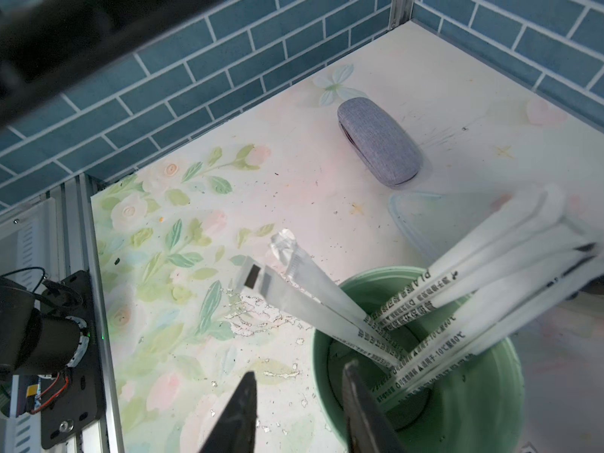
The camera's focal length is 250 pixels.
Tell me the distance from the camera to the spot at (369, 188). Measure in meters. Leave out the unit.
0.375
The spot at (583, 369) is less than 0.2m from camera, true? Return a boolean.
False
How much depth separates the spot at (535, 231) from the spot at (87, 164) in meters? Leave out the unit.
0.358
Which is nearer to us in this shot, the spot at (348, 42) or the spot at (9, 416)?
spot at (9, 416)
For this image, determine the depth of the spot at (191, 276). Measure in meters. Leave out the unit.
0.348
Distance from the spot at (348, 42) to the spot at (535, 231) in meters? Leave out the unit.
0.604
